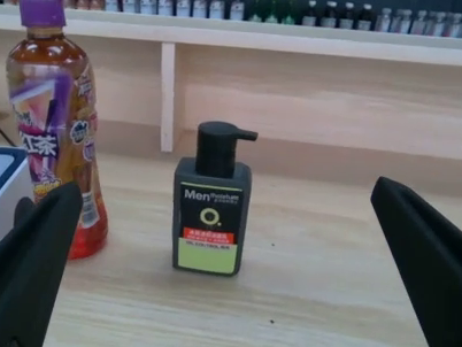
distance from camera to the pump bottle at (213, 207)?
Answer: That's 30.6 cm.
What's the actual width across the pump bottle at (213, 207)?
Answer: It's about 6.2 cm across.
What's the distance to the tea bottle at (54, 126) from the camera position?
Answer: The depth is 28.4 cm.
